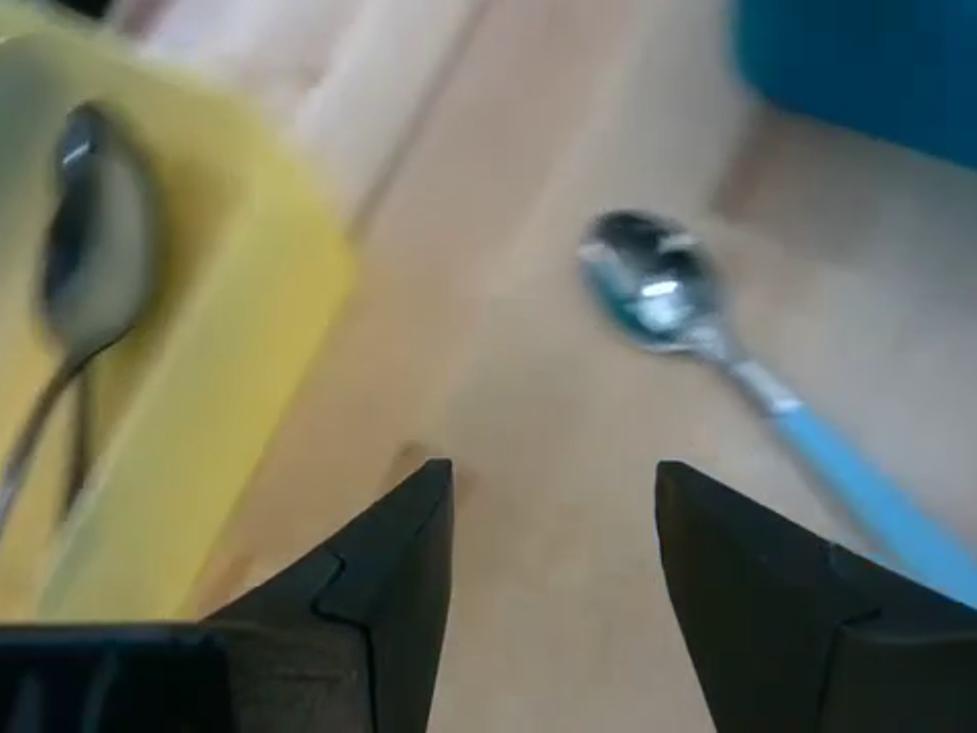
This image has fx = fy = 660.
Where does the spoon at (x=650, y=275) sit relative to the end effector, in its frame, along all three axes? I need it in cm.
Right 3.1 centimetres, then up 1.9 centimetres, then forward 7.9 centimetres

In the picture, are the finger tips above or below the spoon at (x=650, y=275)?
Below

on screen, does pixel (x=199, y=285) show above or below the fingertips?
Above

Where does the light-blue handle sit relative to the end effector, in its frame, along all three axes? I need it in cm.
Right 9.1 centimetres, then down 3.6 centimetres, then forward 3.2 centimetres

